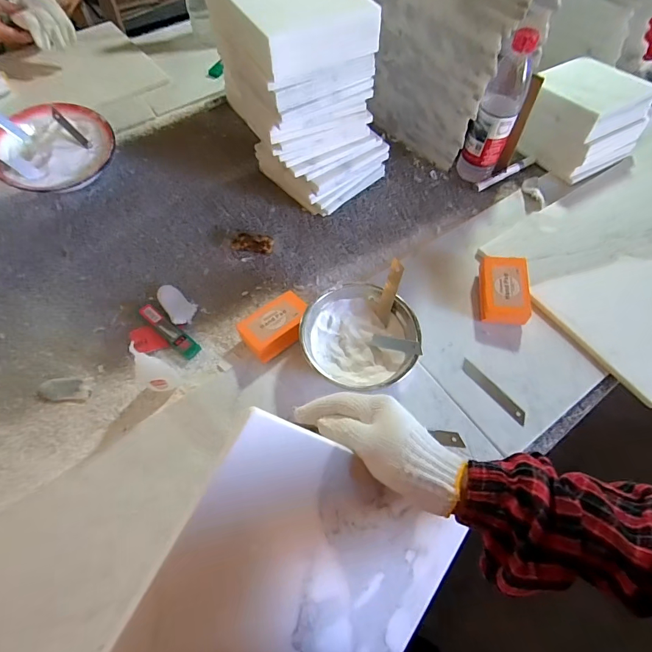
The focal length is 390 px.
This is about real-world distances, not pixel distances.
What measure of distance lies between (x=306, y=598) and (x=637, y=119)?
918mm

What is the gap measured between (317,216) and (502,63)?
351mm

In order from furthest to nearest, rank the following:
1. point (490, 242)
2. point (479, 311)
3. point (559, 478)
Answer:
1. point (490, 242)
2. point (479, 311)
3. point (559, 478)

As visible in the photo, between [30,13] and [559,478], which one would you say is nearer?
[559,478]

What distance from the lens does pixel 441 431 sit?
481 mm

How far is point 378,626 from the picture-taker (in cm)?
38.4

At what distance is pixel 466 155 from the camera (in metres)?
0.690

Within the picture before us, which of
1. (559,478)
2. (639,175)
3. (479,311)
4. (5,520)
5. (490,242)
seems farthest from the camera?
(639,175)

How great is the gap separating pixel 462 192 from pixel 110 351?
2.078ft

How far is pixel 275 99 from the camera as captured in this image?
0.492 metres

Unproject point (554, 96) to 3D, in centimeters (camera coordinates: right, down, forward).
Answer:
(39.6, -39.9, 67.4)

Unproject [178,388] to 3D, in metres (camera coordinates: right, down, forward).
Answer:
(-0.191, 0.081, 0.503)

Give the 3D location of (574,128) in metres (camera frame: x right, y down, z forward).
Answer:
(0.426, -0.339, 0.666)

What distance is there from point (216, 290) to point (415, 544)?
421 mm

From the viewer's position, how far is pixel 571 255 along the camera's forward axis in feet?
2.015

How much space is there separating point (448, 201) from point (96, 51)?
851mm

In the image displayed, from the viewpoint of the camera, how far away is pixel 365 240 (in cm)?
63.9

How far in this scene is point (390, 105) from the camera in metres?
0.745

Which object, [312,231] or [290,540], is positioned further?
[312,231]

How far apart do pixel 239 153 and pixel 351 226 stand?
27.3 centimetres

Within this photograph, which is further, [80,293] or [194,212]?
[194,212]

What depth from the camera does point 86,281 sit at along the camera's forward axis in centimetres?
58.7

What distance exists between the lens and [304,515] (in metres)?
0.309
